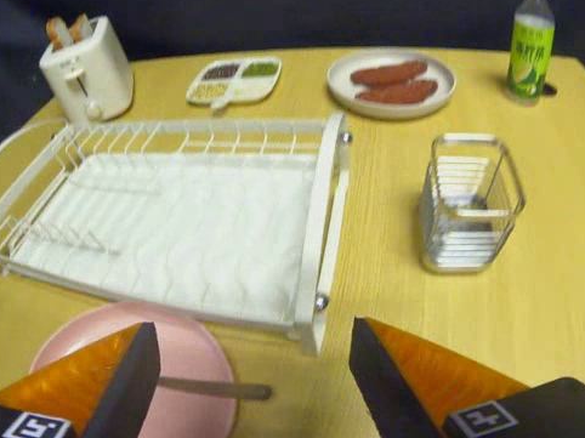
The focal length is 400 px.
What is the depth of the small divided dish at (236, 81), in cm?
72.4
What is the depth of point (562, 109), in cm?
45.9
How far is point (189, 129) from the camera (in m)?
0.479
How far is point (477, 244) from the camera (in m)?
0.294
